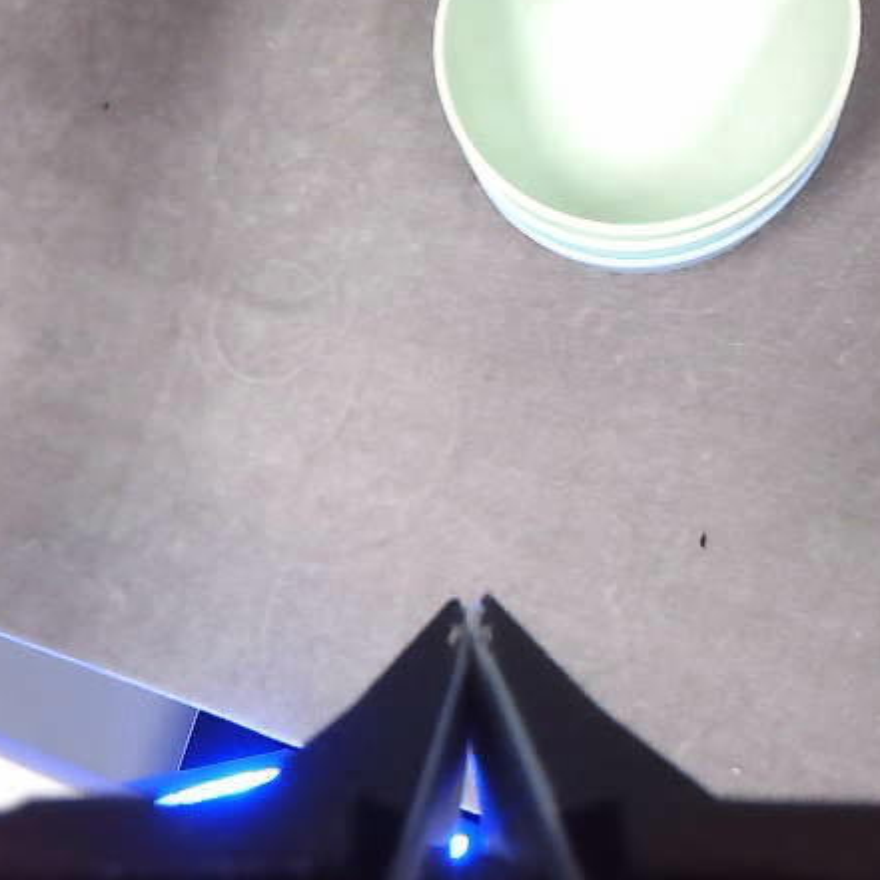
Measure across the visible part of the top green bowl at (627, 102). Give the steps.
True size ~ 13.1 cm
Opposite edges: (443, 104), (841, 104)
Apparent size = 841 - 443 = 398 px
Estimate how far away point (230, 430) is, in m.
0.406
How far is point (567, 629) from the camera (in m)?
0.362
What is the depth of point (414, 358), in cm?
39.1
